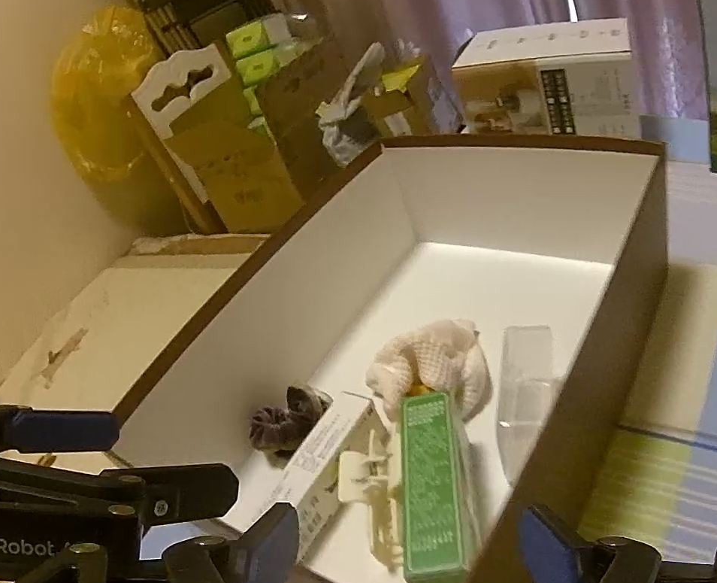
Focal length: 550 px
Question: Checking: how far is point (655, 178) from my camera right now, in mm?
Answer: 317 mm.

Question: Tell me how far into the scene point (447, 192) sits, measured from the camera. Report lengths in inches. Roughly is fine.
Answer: 19 in.

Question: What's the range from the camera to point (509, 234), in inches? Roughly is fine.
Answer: 19 in.

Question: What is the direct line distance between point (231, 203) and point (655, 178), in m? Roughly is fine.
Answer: 1.11 m.

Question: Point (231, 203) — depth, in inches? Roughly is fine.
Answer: 52 in.

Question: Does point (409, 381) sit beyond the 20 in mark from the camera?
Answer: No.

